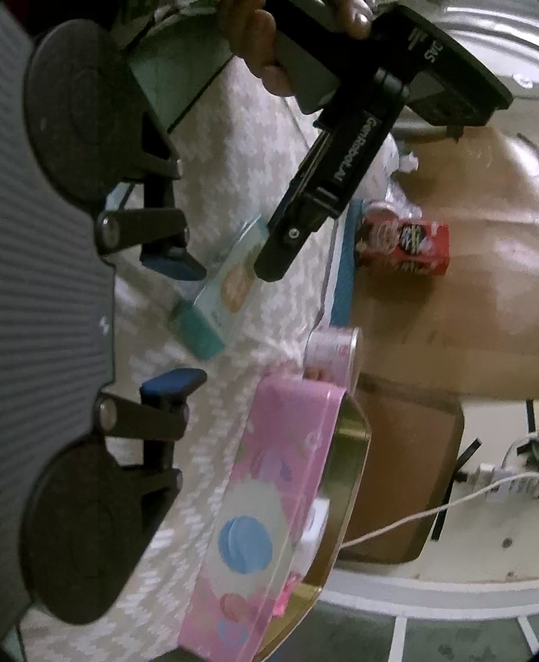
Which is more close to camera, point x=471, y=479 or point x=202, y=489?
point x=202, y=489
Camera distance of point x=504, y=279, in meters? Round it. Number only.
0.51
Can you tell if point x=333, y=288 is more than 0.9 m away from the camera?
no
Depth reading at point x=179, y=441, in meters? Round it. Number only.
0.16
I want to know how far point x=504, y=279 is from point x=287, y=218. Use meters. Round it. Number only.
0.61
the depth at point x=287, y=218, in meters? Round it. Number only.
0.14
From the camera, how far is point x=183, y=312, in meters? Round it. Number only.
0.16
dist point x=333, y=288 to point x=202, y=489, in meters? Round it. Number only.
0.32
